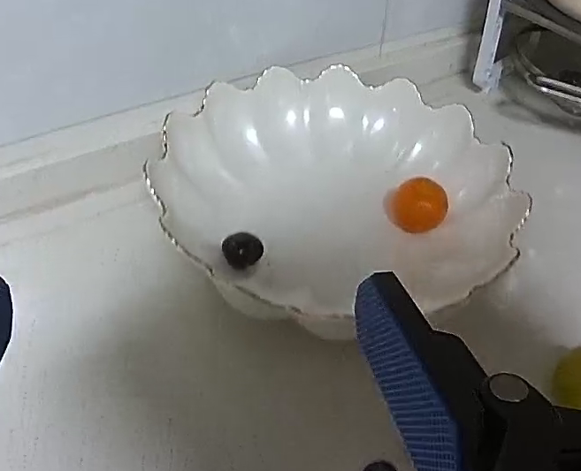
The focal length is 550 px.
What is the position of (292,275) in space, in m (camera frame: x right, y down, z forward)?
(0.002, 0.029, 0.396)

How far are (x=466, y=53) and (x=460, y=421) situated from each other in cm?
64.4

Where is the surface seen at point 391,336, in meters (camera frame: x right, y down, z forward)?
(0.020, 0.020, 0.104)

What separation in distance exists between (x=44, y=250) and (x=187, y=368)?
6.15 inches

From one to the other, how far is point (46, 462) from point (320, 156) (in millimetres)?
339

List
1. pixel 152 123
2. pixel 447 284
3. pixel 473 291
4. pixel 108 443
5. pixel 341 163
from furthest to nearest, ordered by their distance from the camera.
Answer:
pixel 341 163 > pixel 152 123 > pixel 447 284 > pixel 473 291 > pixel 108 443

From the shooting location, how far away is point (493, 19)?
21.19 inches

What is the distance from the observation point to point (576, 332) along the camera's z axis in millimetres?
380

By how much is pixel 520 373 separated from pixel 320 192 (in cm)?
22.4

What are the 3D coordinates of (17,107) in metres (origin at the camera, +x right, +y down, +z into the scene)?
(-0.211, -0.096, 0.376)

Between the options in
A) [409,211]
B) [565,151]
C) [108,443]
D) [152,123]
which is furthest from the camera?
[565,151]

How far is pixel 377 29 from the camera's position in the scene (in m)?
0.542

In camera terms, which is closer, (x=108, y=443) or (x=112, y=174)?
(x=108, y=443)

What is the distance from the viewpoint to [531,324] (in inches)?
15.17

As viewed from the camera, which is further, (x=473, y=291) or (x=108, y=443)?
(x=473, y=291)

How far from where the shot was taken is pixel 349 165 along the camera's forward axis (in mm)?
488

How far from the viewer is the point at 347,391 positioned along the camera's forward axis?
13.44 inches

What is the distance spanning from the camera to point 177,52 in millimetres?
427

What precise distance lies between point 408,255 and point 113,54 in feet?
0.919

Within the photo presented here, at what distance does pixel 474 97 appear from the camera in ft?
2.020

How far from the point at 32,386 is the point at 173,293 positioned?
0.121m

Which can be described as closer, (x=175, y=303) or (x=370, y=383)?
(x=370, y=383)

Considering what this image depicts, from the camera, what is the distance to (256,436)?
12.40 inches
